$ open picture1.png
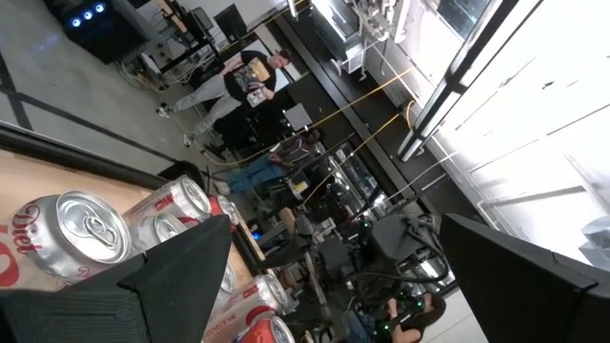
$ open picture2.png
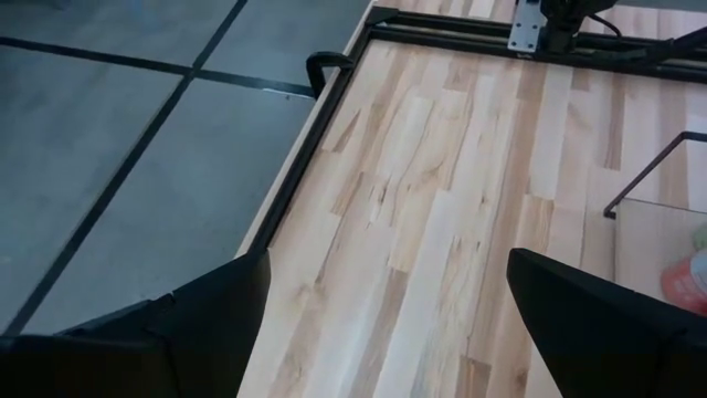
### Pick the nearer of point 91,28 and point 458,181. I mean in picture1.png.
Point 91,28

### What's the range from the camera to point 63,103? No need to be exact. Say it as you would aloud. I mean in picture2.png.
Two hundred thirteen centimetres

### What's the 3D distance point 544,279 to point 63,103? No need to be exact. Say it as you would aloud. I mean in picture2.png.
Two hundred eighty centimetres

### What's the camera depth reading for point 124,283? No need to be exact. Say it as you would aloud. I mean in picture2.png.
One hundred forty-nine centimetres

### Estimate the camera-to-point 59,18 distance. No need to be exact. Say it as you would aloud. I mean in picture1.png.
Two hundred forty-three centimetres

